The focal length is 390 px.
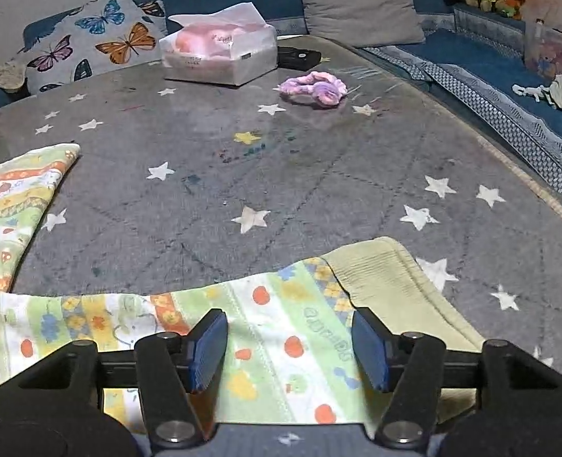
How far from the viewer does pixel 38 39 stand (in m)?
1.276

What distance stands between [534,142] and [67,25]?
5.828 ft

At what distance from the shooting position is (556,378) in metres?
0.062

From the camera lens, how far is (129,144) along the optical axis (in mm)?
314

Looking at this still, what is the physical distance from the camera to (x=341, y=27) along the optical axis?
1613 millimetres

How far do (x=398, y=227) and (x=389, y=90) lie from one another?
0.217 m

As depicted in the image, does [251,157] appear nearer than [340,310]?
No

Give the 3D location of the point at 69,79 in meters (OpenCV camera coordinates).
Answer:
(-0.807, -0.561, 1.227)

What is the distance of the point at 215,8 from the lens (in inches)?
62.10

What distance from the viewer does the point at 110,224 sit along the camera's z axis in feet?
0.760

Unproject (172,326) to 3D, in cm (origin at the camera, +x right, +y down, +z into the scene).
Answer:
(-4.7, 4.2, 15.9)

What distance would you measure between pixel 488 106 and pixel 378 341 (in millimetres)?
1236

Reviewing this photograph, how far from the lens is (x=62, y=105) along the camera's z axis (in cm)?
42.5

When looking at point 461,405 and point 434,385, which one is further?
point 461,405

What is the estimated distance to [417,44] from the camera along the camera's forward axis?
1629 millimetres

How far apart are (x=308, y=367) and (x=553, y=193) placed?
0.723ft

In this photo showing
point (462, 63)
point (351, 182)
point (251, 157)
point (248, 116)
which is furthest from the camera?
point (462, 63)

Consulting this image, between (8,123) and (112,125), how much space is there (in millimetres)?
213

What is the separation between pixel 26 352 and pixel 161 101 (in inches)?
11.96

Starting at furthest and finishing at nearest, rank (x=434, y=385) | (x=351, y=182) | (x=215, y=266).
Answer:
(x=351, y=182) > (x=215, y=266) > (x=434, y=385)

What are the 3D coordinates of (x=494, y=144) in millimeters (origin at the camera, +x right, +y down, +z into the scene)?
(179, -70, 284)

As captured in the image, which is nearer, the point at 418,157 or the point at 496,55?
the point at 418,157

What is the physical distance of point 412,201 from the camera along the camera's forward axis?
9.07 inches
